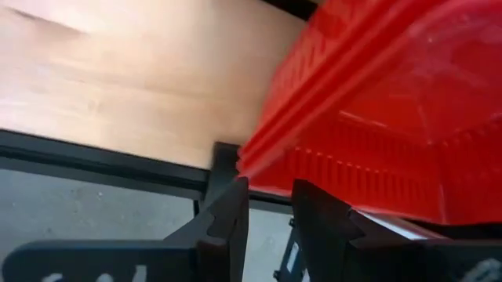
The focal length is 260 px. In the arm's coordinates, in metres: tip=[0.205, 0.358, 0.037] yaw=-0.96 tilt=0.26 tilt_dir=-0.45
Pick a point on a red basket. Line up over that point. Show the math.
Red basket: pixel (380, 125)
Where the gripper would land: (248, 154)
Offset right in the picture: about 0.095 m
Offset up in the picture: about 0.014 m
Picture right, in the arm's axes = (cos(yaw), sin(yaw)) = (cos(-0.96), sin(-0.96)) = (0.574, -0.819)
Picture up, in the arm's axes = (-sin(yaw), cos(yaw)) = (0.819, 0.574)
Move = offset right * picture right + offset up * picture up = 0.095 * (0.574, -0.819) + 0.014 * (0.819, 0.574) = (0.066, -0.070) m
New position = tip + move = (0.205, 0.358) + (0.066, -0.070) = (0.271, 0.288) m
Length of the move = sqrt(0.066^2 + (-0.070)^2) = 0.096 m
Already lined up (within 0.02 m)? 0.096 >= 0.02, so no
